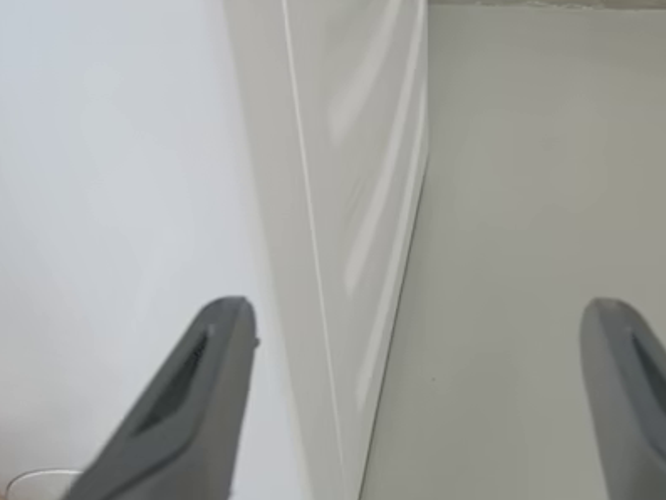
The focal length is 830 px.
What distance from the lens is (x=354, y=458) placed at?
0.463 m

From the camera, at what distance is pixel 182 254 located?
278mm

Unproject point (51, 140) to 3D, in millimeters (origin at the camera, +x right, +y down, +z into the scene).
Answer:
(-86, -34, 256)

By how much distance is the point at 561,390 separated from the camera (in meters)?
0.560

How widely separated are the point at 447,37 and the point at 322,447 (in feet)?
2.213

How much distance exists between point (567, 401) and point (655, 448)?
498 mm

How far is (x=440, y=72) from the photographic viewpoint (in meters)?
0.889

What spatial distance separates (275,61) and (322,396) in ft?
0.545

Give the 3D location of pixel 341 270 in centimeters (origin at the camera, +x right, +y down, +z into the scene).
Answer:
(0.3, 1.0, 39.1)

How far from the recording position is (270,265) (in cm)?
27.7

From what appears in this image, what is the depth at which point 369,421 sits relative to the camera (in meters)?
0.521

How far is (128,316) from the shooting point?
1.002ft

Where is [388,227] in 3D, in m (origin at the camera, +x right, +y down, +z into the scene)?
(0.036, -0.015, 0.540)

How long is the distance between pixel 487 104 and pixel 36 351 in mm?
610

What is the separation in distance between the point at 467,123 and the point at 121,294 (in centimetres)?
57.5

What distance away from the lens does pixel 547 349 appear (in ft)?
1.935

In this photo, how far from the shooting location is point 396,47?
20.35 inches

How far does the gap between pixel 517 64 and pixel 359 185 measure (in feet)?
1.742
